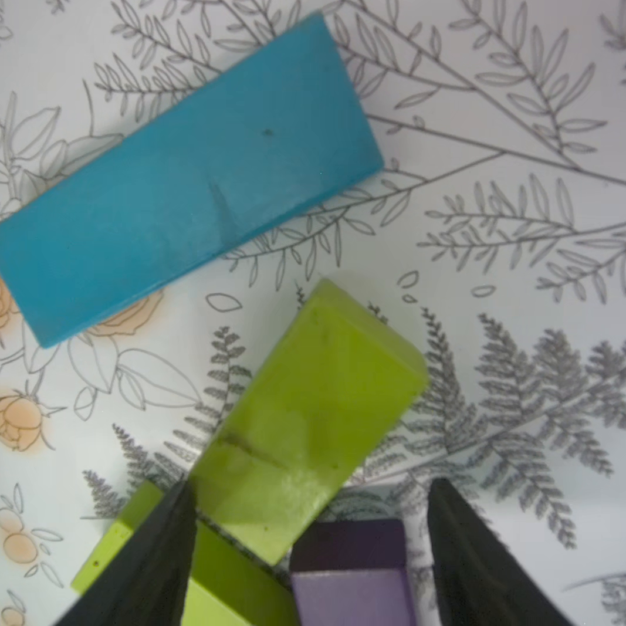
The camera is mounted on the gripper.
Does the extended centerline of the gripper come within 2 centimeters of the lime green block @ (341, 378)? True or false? False.
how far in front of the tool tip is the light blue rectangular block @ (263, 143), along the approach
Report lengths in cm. About 1.8 centimeters.
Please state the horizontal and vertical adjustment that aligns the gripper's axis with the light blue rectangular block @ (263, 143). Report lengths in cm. 0.9 centimeters to the left, 7.5 centimeters up.
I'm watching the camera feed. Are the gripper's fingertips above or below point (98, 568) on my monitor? Above.
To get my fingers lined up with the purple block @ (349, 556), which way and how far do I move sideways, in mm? 10 millimeters to the right.
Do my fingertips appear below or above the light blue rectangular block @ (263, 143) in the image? Below.
